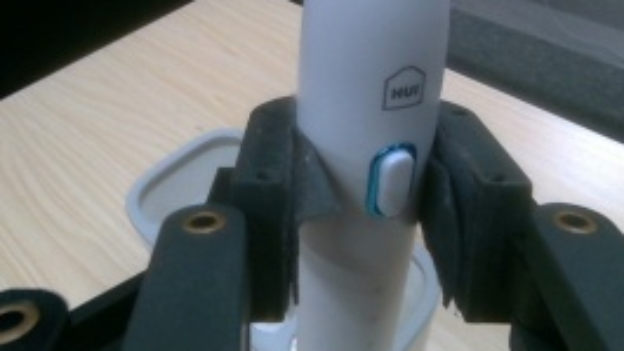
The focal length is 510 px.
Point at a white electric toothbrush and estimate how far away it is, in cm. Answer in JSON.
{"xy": [375, 29], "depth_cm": 7.8}
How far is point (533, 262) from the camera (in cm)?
6.8
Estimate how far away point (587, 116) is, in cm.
141.3
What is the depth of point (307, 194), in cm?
8.7
